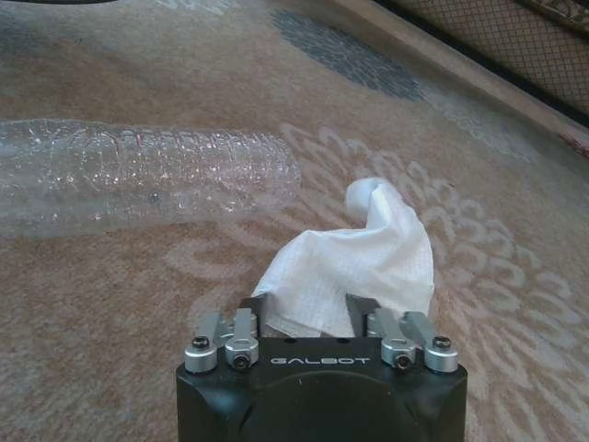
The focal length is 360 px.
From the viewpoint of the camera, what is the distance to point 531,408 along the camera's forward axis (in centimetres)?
26.4

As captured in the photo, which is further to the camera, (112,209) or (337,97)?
(337,97)

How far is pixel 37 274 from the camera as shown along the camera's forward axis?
0.188 metres

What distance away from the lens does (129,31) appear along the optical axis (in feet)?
1.427

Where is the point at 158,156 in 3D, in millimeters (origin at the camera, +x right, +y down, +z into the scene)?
(-76, -39, 210)

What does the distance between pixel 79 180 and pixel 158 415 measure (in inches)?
4.91

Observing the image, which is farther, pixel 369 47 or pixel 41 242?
pixel 369 47

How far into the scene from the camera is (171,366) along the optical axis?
0.183 m

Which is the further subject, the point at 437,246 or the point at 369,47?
the point at 369,47

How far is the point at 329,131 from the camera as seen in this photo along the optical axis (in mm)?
463

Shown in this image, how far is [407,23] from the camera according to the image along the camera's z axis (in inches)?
64.28

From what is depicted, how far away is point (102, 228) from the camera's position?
207 mm

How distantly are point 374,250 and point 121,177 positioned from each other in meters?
0.155

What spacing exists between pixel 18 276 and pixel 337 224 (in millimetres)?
235

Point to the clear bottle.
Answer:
(139, 176)

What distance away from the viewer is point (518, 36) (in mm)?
1526

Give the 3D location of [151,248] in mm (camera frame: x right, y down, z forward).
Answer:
(-88, 16, 229)

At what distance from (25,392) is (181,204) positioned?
12.2cm

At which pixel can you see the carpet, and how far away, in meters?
(110,304), 0.193 meters

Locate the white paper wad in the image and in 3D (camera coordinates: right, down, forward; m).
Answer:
[354, 261], at (0.040, 0.024, 0.223)
